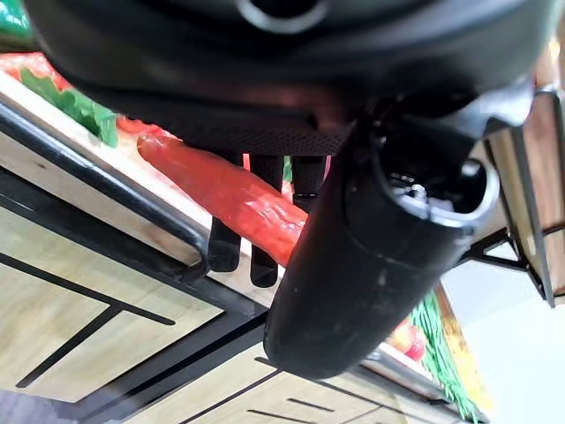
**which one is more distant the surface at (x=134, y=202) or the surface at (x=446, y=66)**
The surface at (x=134, y=202).

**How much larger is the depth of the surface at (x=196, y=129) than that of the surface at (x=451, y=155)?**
About 28 mm.

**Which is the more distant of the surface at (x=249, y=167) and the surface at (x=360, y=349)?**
The surface at (x=249, y=167).

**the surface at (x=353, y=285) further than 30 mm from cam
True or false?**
True.

